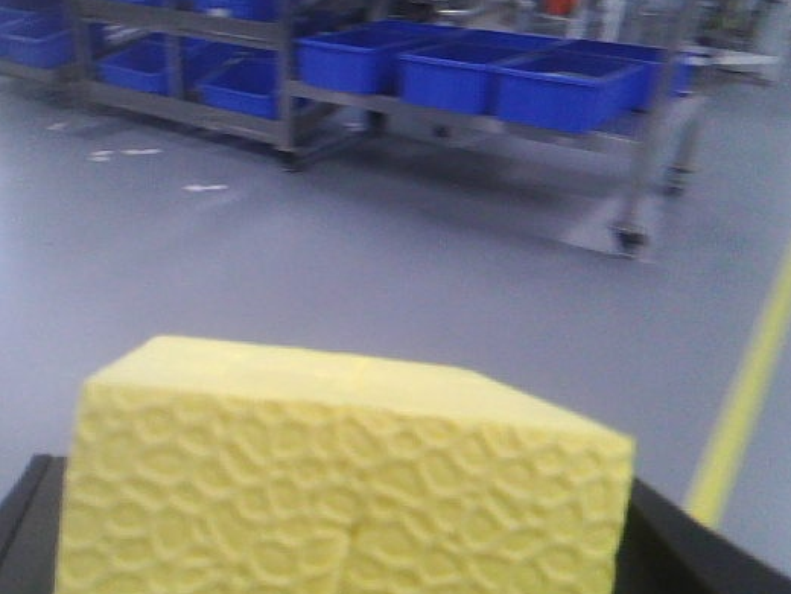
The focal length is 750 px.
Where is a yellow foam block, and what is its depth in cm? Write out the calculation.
Pixel: (286, 520)
Endpoints: (64, 507), (612, 562)
Size in pixels = √((612 - 64)² + (562 - 507)²) = 551 px
True size ≈ 5.4 cm
Depth = focal length · true size / size in pixels = 750 · 5.4 / 551 = 7.4 cm
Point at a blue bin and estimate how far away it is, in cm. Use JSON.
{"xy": [569, 93], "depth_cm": 227.9}
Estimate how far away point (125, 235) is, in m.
2.64
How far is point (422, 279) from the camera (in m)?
2.38
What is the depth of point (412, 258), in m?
2.52
